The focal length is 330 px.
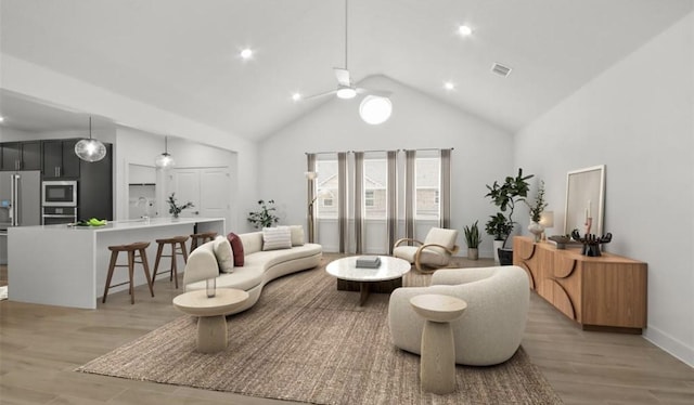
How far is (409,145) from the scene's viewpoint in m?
7.54

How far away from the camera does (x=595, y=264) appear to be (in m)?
3.18

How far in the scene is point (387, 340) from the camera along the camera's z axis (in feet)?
9.77

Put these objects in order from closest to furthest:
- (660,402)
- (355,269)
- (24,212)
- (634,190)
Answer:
(660,402) < (634,190) < (355,269) < (24,212)

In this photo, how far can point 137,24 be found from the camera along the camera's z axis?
3.61m

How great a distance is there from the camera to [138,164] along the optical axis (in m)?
7.10

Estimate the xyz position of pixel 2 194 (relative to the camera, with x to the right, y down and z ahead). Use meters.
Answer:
(-6.55, -0.15, 6.33)

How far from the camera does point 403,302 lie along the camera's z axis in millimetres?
2682

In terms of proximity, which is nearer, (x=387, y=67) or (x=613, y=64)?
(x=613, y=64)

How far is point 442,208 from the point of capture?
23.9ft

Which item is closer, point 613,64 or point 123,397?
point 123,397

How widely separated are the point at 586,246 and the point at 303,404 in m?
3.16

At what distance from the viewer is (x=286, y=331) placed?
319 cm

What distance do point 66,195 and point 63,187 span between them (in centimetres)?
16

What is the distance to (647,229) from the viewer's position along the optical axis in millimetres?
3018

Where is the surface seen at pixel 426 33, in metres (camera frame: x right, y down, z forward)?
(1.14, -2.42, 4.75)

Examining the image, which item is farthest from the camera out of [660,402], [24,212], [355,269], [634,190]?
[24,212]

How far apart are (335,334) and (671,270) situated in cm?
290

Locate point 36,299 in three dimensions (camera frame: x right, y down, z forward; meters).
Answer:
(-3.83, 1.20, 4.10)

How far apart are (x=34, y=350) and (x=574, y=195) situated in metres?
6.00

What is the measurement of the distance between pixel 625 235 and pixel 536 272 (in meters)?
1.27

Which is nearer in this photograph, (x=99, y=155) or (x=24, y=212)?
(x=99, y=155)

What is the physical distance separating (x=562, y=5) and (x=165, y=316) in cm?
504
